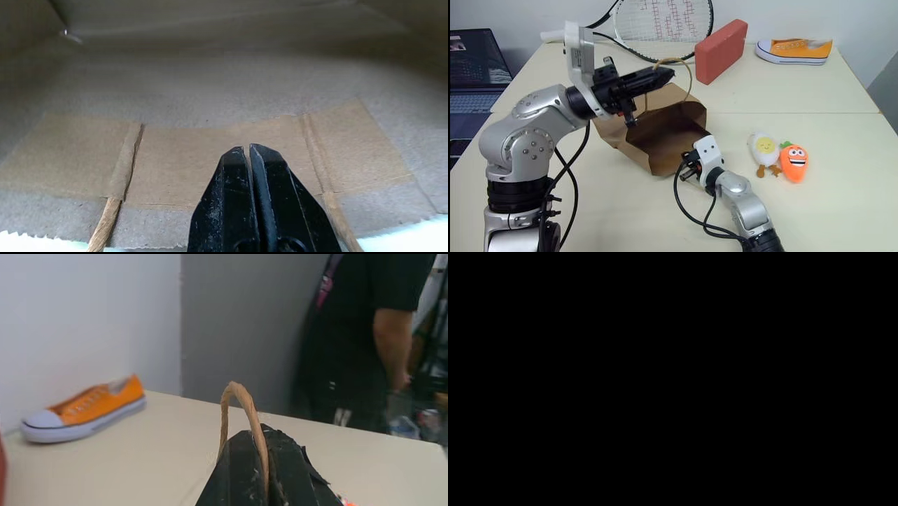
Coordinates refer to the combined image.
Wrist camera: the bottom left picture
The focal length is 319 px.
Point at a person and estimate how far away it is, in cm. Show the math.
Pixel: (376, 317)
Opposite edges: (313, 304), (410, 327)
Size in the image = √((410 − 313)² + (327 − 304)²) = 100 px
True size ≈ 26.2 cm
Distance from the camera = focal length × true size ÷ size in the image = 319 × 26.2 ÷ 100 = 83.6 cm
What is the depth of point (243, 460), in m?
0.072
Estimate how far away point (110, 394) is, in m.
0.632
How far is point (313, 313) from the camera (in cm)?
92.1
